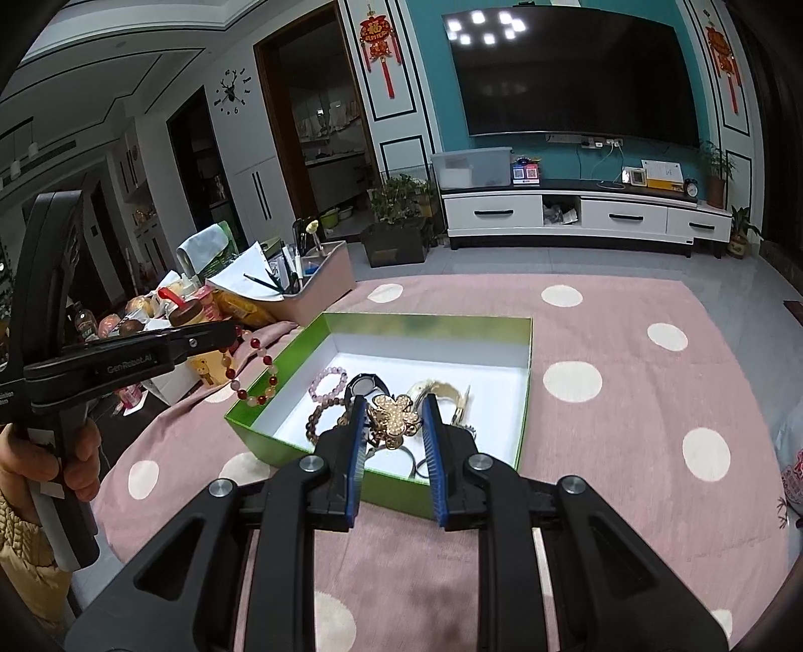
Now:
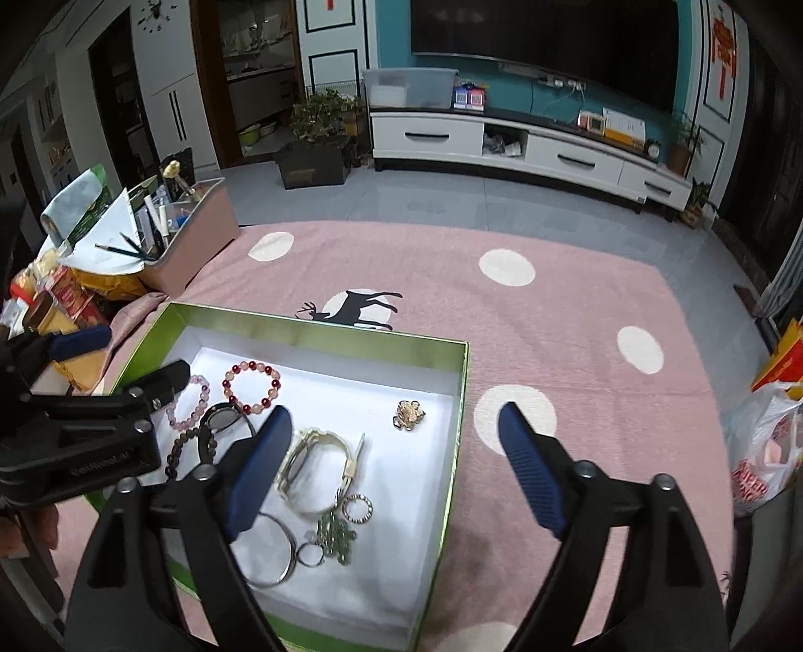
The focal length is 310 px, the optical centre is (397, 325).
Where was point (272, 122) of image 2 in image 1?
[349, 206]
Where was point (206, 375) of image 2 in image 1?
[344, 366]
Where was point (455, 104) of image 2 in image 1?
[515, 180]
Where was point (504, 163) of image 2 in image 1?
[563, 230]
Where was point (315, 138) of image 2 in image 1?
[395, 220]
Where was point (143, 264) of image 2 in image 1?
[283, 296]
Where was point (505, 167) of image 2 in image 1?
[565, 234]
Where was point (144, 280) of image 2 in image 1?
[275, 312]
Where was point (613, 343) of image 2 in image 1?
[644, 334]
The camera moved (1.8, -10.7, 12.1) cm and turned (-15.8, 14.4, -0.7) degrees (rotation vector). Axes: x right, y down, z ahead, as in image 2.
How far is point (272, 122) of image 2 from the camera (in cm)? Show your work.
Same point in image 1: (349, 206)
Lens distortion: too large to triangulate
Estimated depth: about 272.0 cm
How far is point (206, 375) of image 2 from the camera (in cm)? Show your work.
Same point in image 1: (344, 366)
Lens distortion: too large to triangulate
Estimated depth: about 27.0 cm
